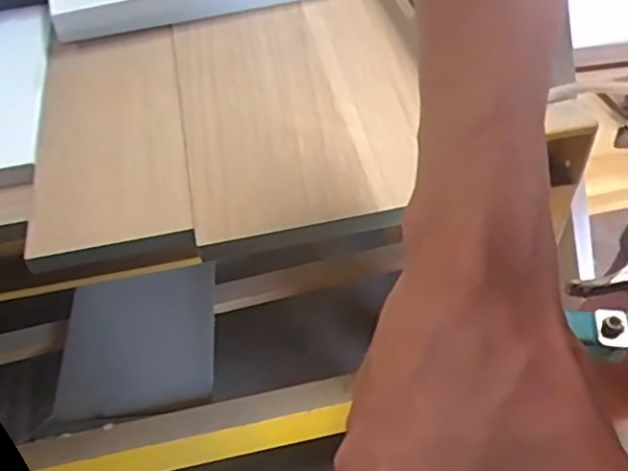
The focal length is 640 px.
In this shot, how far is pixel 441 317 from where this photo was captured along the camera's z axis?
0.714ft

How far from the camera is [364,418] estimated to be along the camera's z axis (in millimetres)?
232

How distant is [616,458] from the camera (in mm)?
195

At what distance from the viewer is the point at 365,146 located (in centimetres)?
45.1

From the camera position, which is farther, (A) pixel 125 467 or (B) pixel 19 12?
(A) pixel 125 467

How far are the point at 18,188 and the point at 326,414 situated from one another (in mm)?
475

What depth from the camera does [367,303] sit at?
102.9 centimetres

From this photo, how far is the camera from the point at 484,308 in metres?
0.212

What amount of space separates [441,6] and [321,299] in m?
0.765

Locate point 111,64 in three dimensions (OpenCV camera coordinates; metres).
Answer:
(-0.168, -0.141, 0.534)

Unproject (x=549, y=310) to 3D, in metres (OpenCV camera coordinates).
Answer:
(0.077, 0.025, 0.212)

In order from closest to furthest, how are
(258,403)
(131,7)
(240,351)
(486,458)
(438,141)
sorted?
1. (486,458)
2. (438,141)
3. (131,7)
4. (258,403)
5. (240,351)

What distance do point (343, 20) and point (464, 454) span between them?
44.0cm

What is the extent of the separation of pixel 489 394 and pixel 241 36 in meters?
0.428

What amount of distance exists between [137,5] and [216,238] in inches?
9.70

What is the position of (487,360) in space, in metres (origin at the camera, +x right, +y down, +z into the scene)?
(0.056, 0.041, 0.209)

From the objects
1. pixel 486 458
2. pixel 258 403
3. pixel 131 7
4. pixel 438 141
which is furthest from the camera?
pixel 258 403

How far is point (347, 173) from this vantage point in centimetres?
43.7

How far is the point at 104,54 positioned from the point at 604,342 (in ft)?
1.465

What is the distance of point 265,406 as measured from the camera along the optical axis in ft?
2.531

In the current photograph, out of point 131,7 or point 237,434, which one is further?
point 237,434

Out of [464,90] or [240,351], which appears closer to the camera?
[464,90]

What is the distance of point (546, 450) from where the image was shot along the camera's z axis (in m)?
0.199
